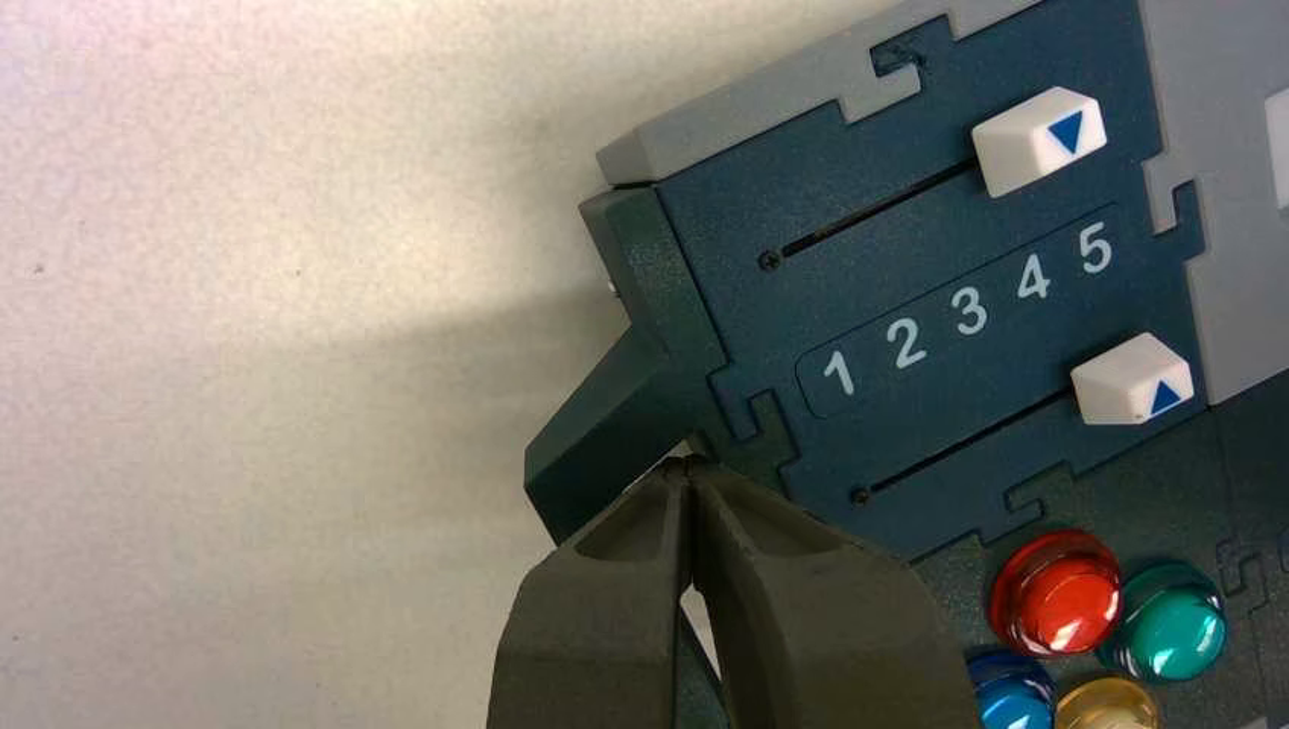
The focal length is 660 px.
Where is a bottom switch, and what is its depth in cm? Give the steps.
Position in the image: (1134, 383)
Endpoints: (1114, 348), (1150, 420)
Span in the image = sqrt((1150 - 1114)^2 + (420 - 348)^2) = 80 px
True span ≈ 1.6 cm
Distance = focal length * true span / span in the image = 660 * 1.6 / 80 = 13.2 cm
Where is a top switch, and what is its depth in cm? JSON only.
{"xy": [1049, 129], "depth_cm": 10.7}
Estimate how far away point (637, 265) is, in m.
0.116
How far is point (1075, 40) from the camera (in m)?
0.119
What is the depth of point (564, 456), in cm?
12.5
